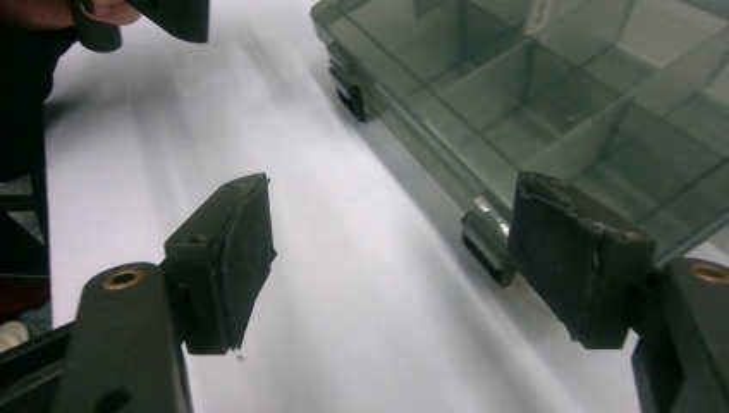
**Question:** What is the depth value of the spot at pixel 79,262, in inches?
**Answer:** ~8.6 inches

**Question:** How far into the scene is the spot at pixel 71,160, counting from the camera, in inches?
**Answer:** ~10.6 inches

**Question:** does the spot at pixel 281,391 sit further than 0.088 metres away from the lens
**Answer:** yes

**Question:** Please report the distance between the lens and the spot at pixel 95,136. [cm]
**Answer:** ~27.7 centimetres

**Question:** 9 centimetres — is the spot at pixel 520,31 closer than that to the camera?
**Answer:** no

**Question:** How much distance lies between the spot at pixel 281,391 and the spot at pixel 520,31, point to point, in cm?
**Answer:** ~18.8 centimetres

